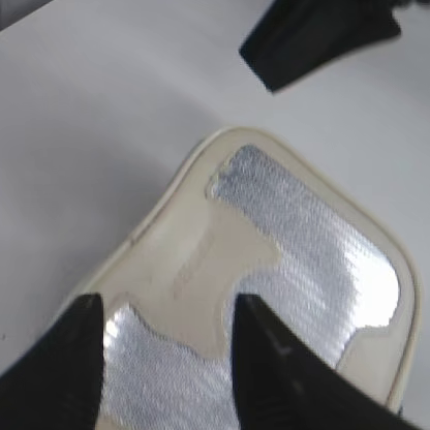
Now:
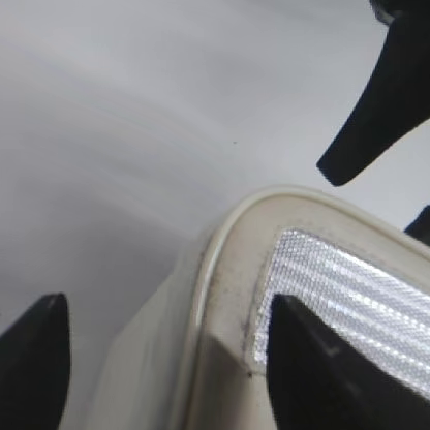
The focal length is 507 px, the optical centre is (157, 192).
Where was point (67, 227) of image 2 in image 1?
[128, 160]
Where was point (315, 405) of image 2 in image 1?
on the gripper
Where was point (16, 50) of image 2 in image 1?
[126, 48]
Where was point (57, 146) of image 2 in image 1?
[136, 111]
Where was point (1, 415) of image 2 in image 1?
on the gripper
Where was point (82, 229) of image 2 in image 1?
[137, 164]
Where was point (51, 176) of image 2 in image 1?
[127, 128]
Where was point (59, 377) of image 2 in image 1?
on the gripper
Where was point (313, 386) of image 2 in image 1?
on the gripper
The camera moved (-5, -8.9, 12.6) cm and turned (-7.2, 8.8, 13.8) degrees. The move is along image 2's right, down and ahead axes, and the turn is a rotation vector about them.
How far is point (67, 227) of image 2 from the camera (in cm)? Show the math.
Match in image 1: (128, 160)
Lens distortion: small
With the camera's turn undone = (128, 160) rotated by (7.2, -8.8, -13.8) degrees = (33, 112)
Disparity in y = 112 − 227 = -115 px
Pixels from centre = 112 − 192 = -80 px
Depth = (focal length × move down − pixels from centre × move ahead) / disparity = (507 × (-8.9) − (-80) × 12.6) / (-115) = (-4512.3 − (-1008)) / (-115) = -3504.3 / (-115) = 30.5 cm
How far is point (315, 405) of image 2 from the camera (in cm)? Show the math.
Match in image 1: it moves with the camera, so can't triangulate
Depth by eye ≈ 8.9 cm
